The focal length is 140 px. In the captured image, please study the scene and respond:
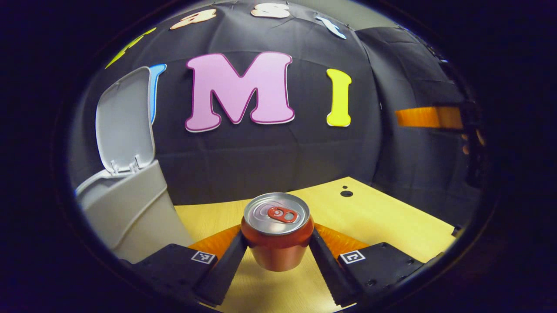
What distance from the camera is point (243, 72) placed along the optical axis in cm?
34.6

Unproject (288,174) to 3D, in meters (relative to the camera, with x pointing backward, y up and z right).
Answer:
(-0.554, -0.063, 0.041)

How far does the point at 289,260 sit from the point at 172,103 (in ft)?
1.665

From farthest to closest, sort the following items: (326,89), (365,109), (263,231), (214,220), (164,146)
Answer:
(365,109) → (326,89) → (214,220) → (164,146) → (263,231)

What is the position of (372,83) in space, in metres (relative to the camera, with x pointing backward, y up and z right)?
(-0.530, 0.495, 0.527)

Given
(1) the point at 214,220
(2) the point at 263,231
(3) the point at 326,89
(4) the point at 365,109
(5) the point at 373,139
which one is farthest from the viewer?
(5) the point at 373,139

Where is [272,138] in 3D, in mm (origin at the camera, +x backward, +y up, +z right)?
(-470, 85, -22)

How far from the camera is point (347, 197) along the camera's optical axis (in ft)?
1.682

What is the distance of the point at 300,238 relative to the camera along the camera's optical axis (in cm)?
9.6

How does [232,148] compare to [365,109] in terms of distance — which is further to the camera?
[365,109]

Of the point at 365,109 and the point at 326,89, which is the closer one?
the point at 326,89

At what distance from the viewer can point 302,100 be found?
1.474 feet

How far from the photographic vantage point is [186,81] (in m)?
0.296

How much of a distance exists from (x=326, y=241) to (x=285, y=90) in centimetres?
47.3

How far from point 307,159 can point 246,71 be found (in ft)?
1.428

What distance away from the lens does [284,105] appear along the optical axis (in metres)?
0.435

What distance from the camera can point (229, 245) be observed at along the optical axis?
8.7cm

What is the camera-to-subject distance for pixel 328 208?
1.516 feet

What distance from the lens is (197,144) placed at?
38.9cm

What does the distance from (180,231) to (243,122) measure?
0.375 metres

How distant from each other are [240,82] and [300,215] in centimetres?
43.4

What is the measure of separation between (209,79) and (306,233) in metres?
0.477

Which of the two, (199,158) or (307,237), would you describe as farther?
(199,158)
